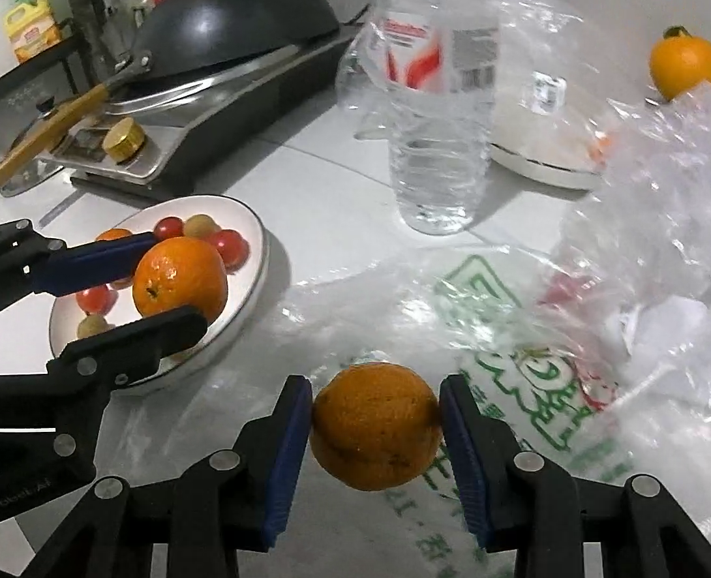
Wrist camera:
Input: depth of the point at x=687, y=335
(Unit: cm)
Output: 13.7 cm.
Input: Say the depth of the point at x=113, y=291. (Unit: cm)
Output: 27.7 cm.
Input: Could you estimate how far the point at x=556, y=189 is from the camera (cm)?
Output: 30.8 cm.
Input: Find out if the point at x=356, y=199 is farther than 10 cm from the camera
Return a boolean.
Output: True
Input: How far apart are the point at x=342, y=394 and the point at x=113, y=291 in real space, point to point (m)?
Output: 0.247 m.
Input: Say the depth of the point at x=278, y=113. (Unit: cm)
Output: 44.4 cm.
